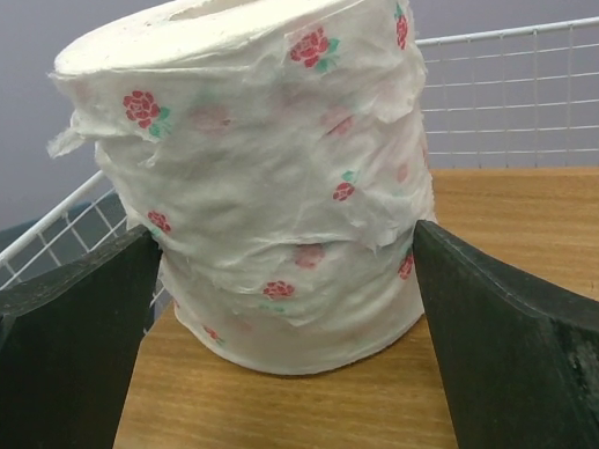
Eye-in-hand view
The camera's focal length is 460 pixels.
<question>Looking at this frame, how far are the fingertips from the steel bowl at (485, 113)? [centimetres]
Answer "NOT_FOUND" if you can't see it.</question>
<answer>NOT_FOUND</answer>
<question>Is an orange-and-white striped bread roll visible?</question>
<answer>nope</answer>
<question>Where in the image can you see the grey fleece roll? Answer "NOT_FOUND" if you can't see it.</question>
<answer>NOT_FOUND</answer>
